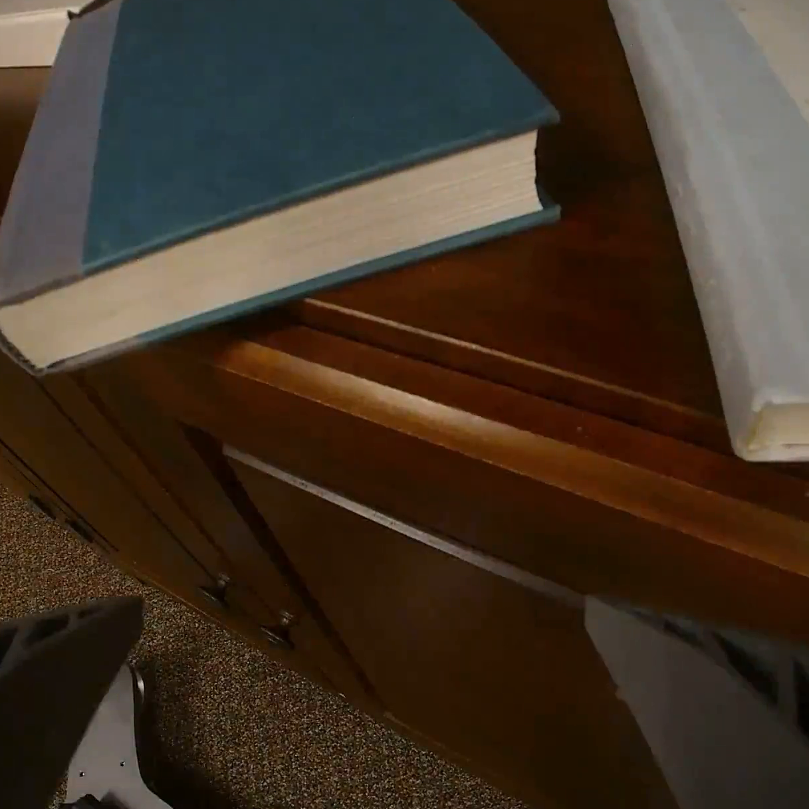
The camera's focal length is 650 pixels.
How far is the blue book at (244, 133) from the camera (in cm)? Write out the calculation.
Physical size ≈ 15.9 cm
Opposite edges: (7, 206), (503, 54)
Size in pixels = √((503 − 7)² + (206 − 54)²) = 519 px
Distance from the camera = focal length × physical size / size in pixels = 650 × 15.9 / 519 = 19.9 cm
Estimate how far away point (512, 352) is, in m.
0.157
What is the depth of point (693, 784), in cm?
7.4
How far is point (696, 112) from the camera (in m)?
0.169
